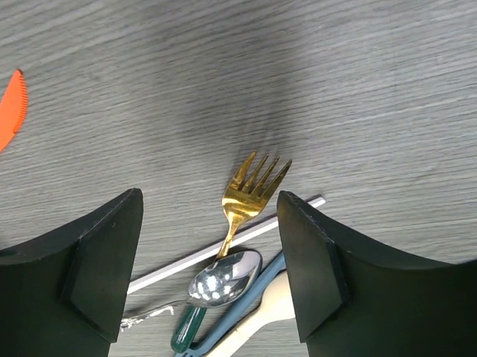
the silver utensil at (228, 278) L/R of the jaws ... right
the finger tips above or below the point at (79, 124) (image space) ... below
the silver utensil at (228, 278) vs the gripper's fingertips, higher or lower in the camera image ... lower
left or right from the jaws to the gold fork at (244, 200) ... right
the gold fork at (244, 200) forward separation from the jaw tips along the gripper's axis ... 1.1 cm
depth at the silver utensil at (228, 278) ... 19.9 cm
